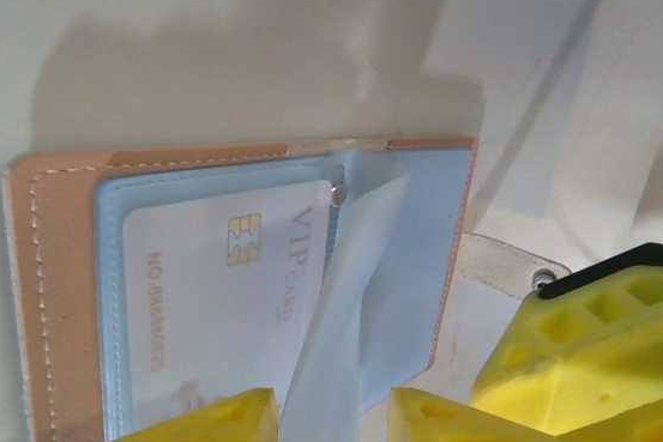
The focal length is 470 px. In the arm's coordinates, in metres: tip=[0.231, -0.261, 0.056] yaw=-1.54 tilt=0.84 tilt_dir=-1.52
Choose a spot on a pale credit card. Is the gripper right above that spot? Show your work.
Pale credit card: pixel (223, 272)
Spot straight below the gripper: (227, 342)
Error right in the picture ≈ 0.002 m
Error up in the picture ≈ 0.019 m
Picture right, in the arm's axes = (cos(yaw), sin(yaw)) = (cos(-1.54), sin(-1.54)) = (0.031, -1.000)
Picture up, in the arm's axes = (-sin(yaw), cos(yaw)) = (1.000, 0.031)
Move = error right × picture right + error up × picture up = 0.002 × (0.031, -1.000) + 0.019 × (1.000, 0.031) = (0.019, -0.001) m
Goal = tip + move = (0.231, -0.261) + (0.019, -0.001) = (0.250, -0.262) m
Length of the move = √(0.019² + (-0.001)²) = 0.019 m
Lined up (within 0.02 m)? 0.019 < 0.02, so yes
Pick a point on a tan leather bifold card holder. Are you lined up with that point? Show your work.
Tan leather bifold card holder: pixel (109, 222)
Spot straight below the gripper: (227, 342)
Error right in the picture ≈ -0.021 m
Error up in the picture ≈ 0.039 m
Picture right, in the arm's axes = (cos(yaw), sin(yaw)) = (cos(-1.54), sin(-1.54)) = (0.031, -1.000)
Picture up, in the arm's axes = (-sin(yaw), cos(yaw)) = (1.000, 0.031)
Move = error right × picture right + error up × picture up = -0.021 × (0.031, -1.000) + 0.039 × (1.000, 0.031) = (0.038, 0.022) m
Goal = tip + move = (0.231, -0.261) + (0.038, 0.022) = (0.269, -0.239) m
Length of the move = √(0.038² + 0.022²) = 0.044 m
Lined up (within 0.02 m)? 0.044 ≥ 0.02, so no
